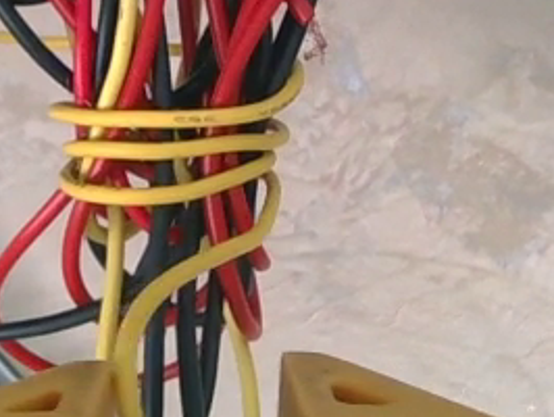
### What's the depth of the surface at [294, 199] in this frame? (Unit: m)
0.380 m

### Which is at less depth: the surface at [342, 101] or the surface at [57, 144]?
The surface at [342, 101]

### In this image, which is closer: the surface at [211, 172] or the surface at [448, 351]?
The surface at [211, 172]

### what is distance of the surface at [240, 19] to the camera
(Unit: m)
0.136 m

